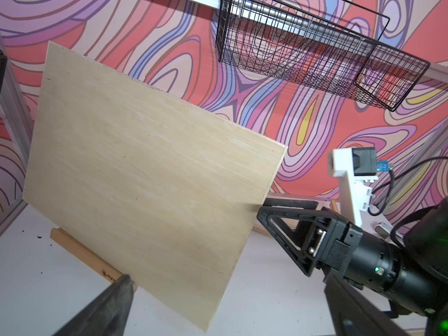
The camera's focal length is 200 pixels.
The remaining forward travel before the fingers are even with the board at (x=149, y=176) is one hundred ninety-seven millimetres.
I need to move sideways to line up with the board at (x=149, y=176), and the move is one hundred sixteen millimetres to the left.
